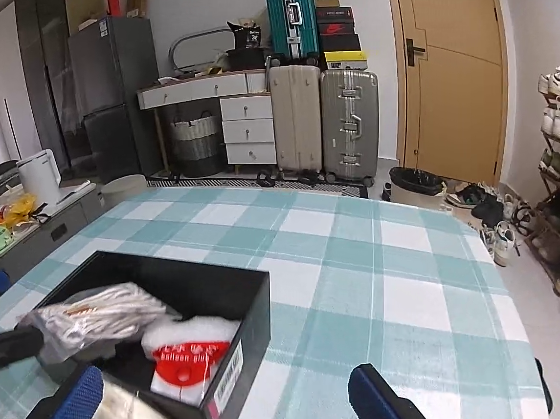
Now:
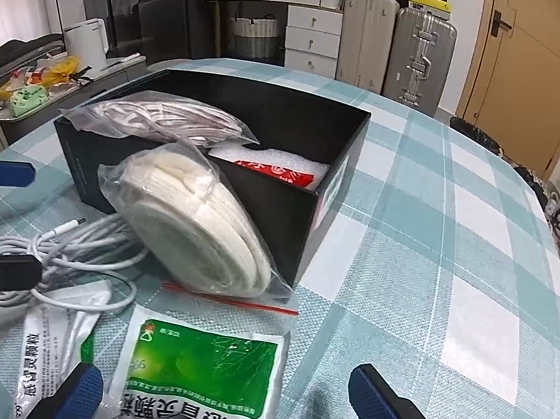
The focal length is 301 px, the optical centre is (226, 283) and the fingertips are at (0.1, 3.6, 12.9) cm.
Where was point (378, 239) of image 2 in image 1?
[302, 376]
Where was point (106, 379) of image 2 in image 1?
out of view
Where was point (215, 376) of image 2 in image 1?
out of view
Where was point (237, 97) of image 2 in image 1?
[156, 272]
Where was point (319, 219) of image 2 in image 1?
[220, 408]
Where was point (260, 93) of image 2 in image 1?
[172, 269]
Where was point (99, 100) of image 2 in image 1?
[45, 302]
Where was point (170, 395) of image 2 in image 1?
out of view
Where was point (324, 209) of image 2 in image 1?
[223, 397]
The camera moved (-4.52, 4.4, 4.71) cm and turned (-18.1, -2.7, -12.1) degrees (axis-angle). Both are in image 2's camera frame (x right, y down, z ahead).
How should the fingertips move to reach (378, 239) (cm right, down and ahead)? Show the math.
Match in image 1: (302, 376)
Lens distortion: too large to triangulate
Depth by eye ≈ 19.0 cm
Right of the camera ≈ 10.7 cm
Down from the camera ≈ -3.1 cm
From the fingertips = (right, down, depth) − fingertips = (10.7, -3.1, 19.0) − (0.1, 3.6, 12.9) = (10.6, -6.7, 6.1) cm
If I closed now, would that point be between the fingertips? no
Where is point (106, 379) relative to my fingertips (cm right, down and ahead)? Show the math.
Match in image 1: out of view, so can't triangulate
Depth by eye ≈ 13.5 cm
Right of the camera ≈ -5.9 cm
Down from the camera ≈ 4.8 cm
From the fingertips = (right, down, depth) − fingertips = (-5.9, 4.8, 13.5) − (0.1, 3.6, 12.9) = (-6.0, 1.2, 0.6) cm
If I closed now, would that point be between the fingertips? no
